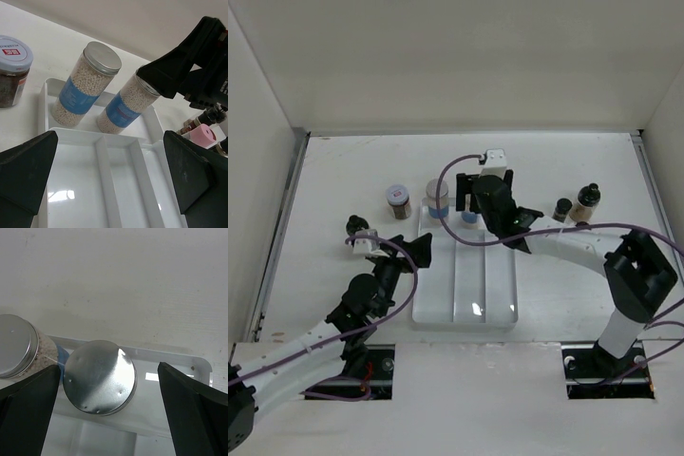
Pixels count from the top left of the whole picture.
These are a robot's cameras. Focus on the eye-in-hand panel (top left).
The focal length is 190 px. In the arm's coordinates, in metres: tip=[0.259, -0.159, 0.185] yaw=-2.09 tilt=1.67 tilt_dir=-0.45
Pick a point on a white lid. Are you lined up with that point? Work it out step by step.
White lid: at (7, 54)
Where the gripper would land if lowered vertically: (43, 204)
Gap right in the picture ≈ -0.118 m
Gap up in the picture ≈ 0.138 m
Picture right, in the arm's axes = (cos(yaw), sin(yaw)) = (cos(-2.09), sin(-2.09)) = (-0.496, -0.868)
Picture up, in the arm's axes = (-sin(yaw), cos(yaw)) = (0.868, -0.496)
Move = gap right × picture right + gap up × picture up = -0.118 × (-0.496, -0.868) + 0.138 × (0.868, -0.496) = (0.178, 0.034) m
Target = tip + move = (0.259, -0.159) + (0.178, 0.034) = (0.437, -0.125) m
Distance to move = √(0.178² + 0.034²) = 0.181 m
Lined up (within 0.02 m)? 0.181 ≥ 0.02, so no
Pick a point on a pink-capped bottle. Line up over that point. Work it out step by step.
Pink-capped bottle: at (201, 135)
Where the gripper would land if lowered vertically: (43, 204)
Gap right in the picture ≈ 0.262 m
Gap up in the picture ≈ 0.162 m
Picture right, in the arm's axes = (cos(yaw), sin(yaw)) = (cos(-2.09), sin(-2.09)) = (-0.496, -0.868)
Picture up, in the arm's axes = (-sin(yaw), cos(yaw)) = (0.868, -0.496)
Move = gap right × picture right + gap up × picture up = 0.262 × (-0.496, -0.868) + 0.162 × (0.868, -0.496) = (0.011, -0.308) m
Target = tip + move = (0.259, -0.159) + (0.011, -0.308) = (0.270, -0.467) m
Distance to move = √(0.011² + (-0.308)²) = 0.308 m
Lined up to begin with (within 0.02 m)? 0.308 ≥ 0.02, so no
